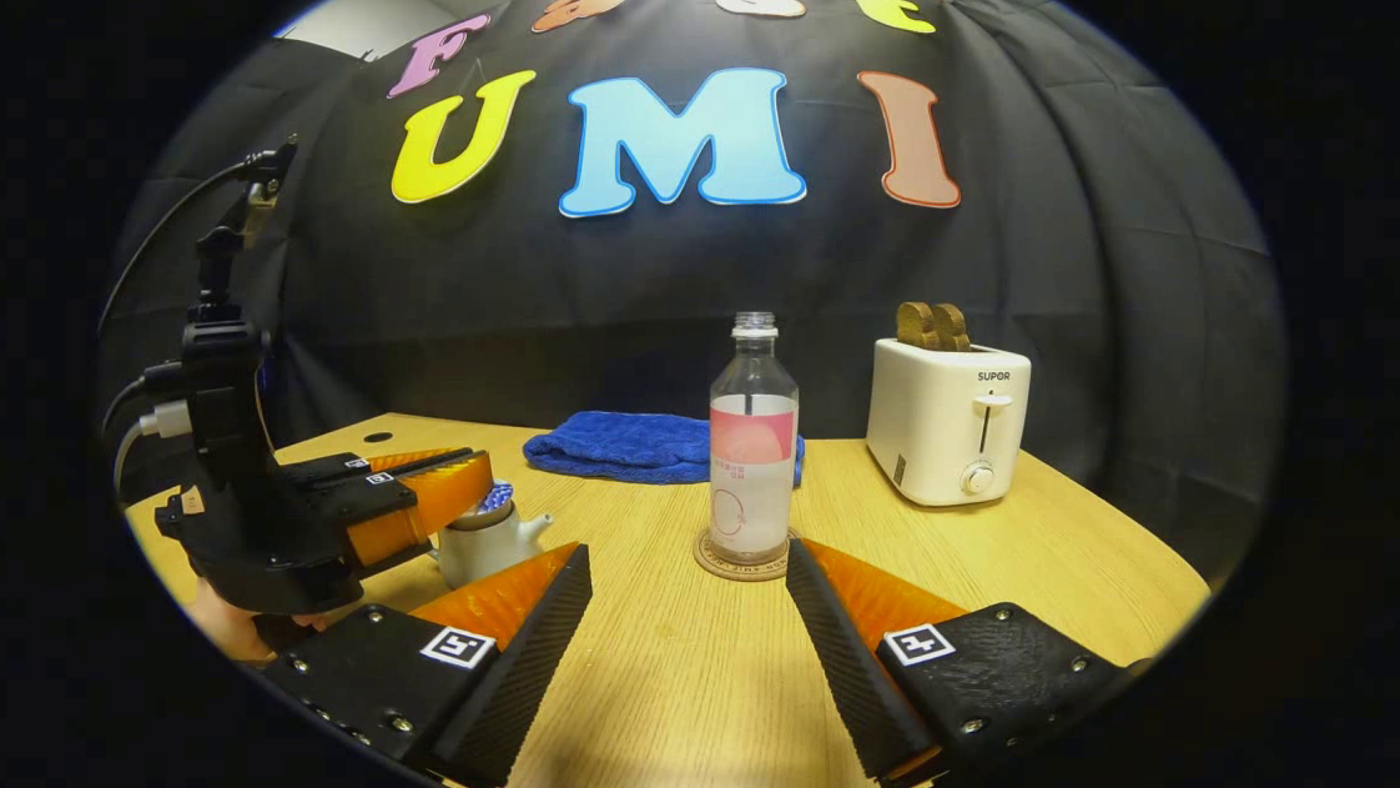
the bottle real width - 2 inches
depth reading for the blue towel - 17 inches
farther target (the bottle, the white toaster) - The white toaster
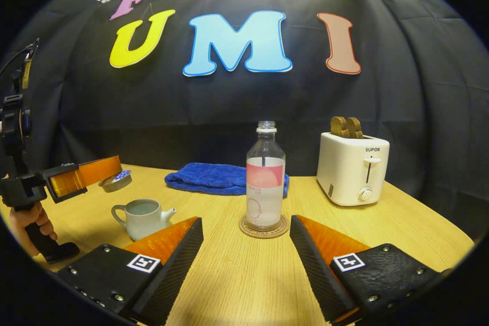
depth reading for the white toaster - 11 inches
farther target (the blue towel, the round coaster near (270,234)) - The blue towel
